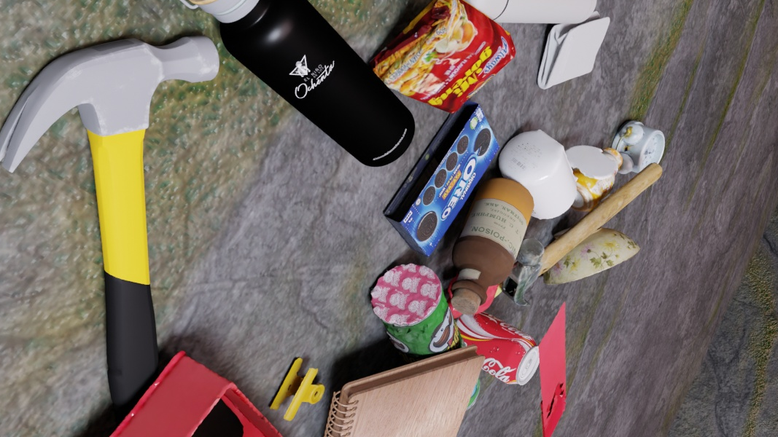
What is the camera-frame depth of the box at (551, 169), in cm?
82.1
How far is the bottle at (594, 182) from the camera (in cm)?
96.0
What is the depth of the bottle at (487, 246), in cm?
72.7
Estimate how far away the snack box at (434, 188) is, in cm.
69.4
